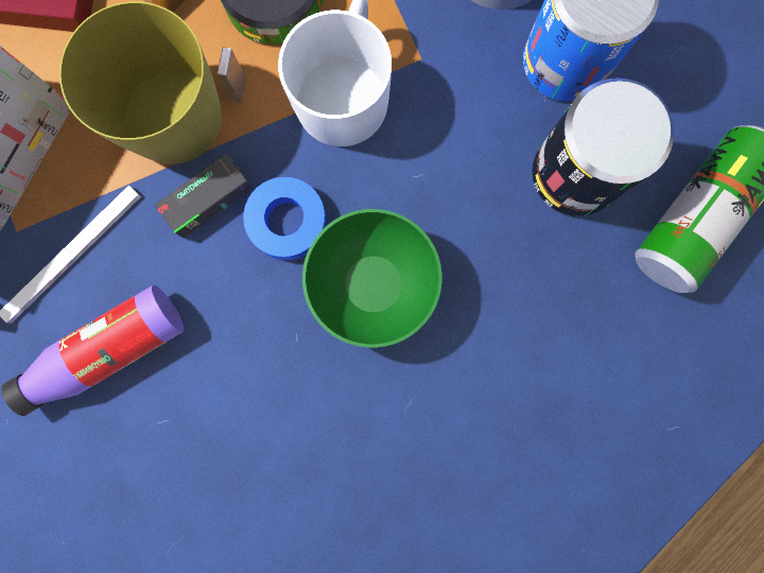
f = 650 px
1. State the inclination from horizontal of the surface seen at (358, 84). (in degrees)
0
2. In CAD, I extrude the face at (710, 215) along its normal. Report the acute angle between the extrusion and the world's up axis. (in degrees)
10
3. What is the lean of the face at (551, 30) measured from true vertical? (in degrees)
0
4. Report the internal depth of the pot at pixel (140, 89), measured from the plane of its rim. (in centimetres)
9
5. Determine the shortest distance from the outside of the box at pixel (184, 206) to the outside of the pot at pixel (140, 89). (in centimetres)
2
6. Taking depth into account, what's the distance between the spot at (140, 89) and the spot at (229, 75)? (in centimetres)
10
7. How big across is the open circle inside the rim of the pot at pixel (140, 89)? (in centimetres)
10
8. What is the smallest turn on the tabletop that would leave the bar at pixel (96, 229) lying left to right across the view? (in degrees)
46
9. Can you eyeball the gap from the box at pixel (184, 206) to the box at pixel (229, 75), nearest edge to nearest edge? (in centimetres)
5
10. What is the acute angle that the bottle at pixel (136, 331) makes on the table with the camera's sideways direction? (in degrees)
31
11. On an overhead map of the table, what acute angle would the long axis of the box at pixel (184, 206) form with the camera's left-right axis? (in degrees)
37
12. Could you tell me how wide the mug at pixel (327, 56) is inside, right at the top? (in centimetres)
8
